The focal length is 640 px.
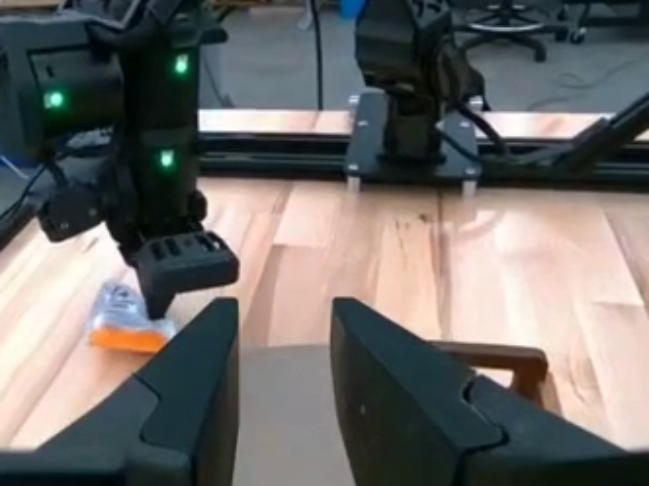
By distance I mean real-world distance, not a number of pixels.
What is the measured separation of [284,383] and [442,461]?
1.175 ft

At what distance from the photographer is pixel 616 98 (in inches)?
115.86

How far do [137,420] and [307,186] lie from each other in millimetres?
579

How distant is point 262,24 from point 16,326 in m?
3.878

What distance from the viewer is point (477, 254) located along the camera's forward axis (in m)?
0.537

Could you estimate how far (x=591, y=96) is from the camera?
2.951 metres

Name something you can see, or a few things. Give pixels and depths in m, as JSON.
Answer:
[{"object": "packet", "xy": [122, 328], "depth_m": 0.440}]

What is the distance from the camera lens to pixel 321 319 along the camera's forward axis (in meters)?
0.471

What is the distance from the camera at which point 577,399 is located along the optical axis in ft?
1.344

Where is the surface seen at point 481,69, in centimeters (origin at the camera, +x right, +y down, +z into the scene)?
(77.6, -87.8, 329.8)

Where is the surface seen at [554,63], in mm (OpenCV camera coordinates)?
(1135, -907, 3336)

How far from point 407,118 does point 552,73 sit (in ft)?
9.525

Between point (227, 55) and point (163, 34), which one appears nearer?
point (163, 34)

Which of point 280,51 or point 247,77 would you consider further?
point 280,51

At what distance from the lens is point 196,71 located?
14.71 inches

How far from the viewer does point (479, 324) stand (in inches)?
18.33

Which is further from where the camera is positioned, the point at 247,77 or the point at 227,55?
the point at 227,55

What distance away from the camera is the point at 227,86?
121.78 inches
